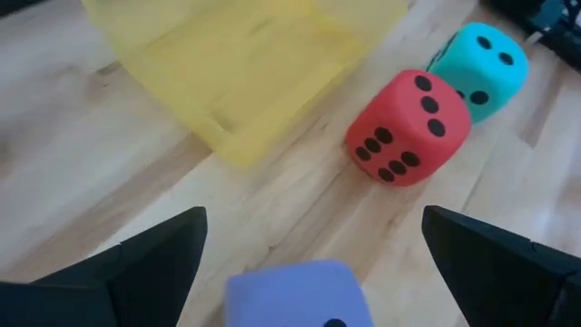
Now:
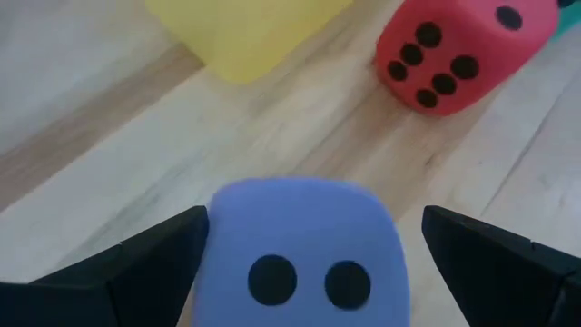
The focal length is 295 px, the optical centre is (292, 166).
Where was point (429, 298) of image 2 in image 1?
out of view
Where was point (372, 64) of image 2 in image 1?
[344, 144]
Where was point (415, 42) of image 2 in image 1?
[374, 138]
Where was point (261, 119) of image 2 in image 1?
[259, 194]
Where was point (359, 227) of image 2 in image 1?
[339, 290]
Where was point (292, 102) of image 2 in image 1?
[283, 179]
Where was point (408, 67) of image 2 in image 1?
[371, 153]
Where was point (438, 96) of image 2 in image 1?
[394, 175]
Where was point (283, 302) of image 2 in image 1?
out of view
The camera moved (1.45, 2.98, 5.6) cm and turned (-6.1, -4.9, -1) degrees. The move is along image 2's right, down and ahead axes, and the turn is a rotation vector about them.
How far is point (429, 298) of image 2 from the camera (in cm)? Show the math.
Same point in image 1: out of view, so can't triangulate
Depth ≈ 19.3 cm
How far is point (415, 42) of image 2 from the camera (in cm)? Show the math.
Same point in image 1: (374, 138)
Lens distortion: small
With the camera's turn undone = (374, 138) rotated by (6.1, 4.9, 1) degrees = (404, 106)
Disparity in y = 106 - 42 = 64 px
Pixels from centre = 106 - 166 = -60 px
Depth = (focal length · move down - pixels from centre · move ahead) / disparity = (295 · 2.98 - (-60) · 5.6) / 64 = (879.1 - (-336)) / 64 = 1215.1 / 64 = 19.0 cm
